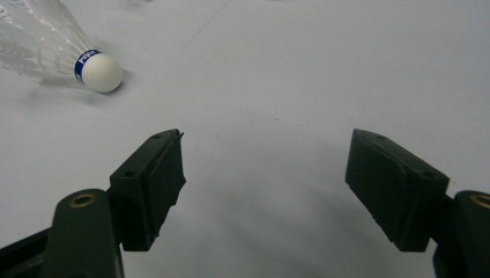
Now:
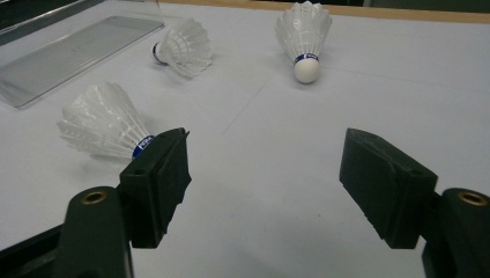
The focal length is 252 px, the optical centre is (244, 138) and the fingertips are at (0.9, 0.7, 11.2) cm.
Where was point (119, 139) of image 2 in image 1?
[57, 54]
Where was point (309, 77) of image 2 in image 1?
out of view
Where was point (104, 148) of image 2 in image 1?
[43, 66]
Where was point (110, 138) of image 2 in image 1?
[46, 53]
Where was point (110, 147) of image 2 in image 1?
[49, 64]
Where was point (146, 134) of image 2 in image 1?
[88, 48]
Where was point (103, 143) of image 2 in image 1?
[40, 59]
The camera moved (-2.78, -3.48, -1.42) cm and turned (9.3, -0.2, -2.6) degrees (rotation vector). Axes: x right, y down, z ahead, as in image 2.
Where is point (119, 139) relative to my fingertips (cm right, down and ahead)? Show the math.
In image 1: (57, 54)
Lens distortion: small
With the camera's turn undone = (57, 54) rotated by (-9.3, 0.2, 2.6) degrees = (69, 90)
Shift in x = 69 - 119 = -50 px
Pixels from centre = 69 - 244 = -175 px
Depth = (focal length * move right - pixels from centre * move ahead) / shift = (252 * (-2.78) - (-175) * (-1.42)) / (-50) = (-700.56 - 248.5) / (-50) = -949.06 / (-50) = 19.0 cm
Right of the camera = (x - centre x) * depth / focal length = (119 - 244) * 19.0 / 252 = -9.4 cm
Down from the camera = (y - centre y) * depth / focal length = (139 - 138) * 19.0 / 252 = 0.1 cm
Offset = (right, down, depth) - fingertips = (-9.4, 0.1, 19.0) - (0.9, 0.7, 11.2) = (-10.3, -0.6, 7.8) cm
Between the fingers? no
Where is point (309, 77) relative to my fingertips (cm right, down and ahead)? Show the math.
In image 1: out of view, so can't triangulate
Estimated depth: about 25.2 cm
Right of the camera = (x - centre x) * depth / focal length = (309 - 244) * 25.2 / 252 = 6.5 cm
Down from the camera = (y - centre y) * depth / focal length = (77 - 138) * 25.2 / 252 = -6.1 cm
Offset = (right, down, depth) - fingertips = (6.5, -6.1, 25.2) - (0.9, 0.7, 11.2) = (5.6, -6.8, 14.0) cm
Between the fingers? no
